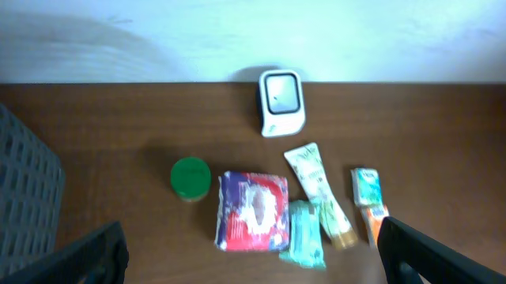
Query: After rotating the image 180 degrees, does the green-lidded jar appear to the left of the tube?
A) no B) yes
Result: A) no
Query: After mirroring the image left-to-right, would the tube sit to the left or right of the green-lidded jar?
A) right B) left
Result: B) left
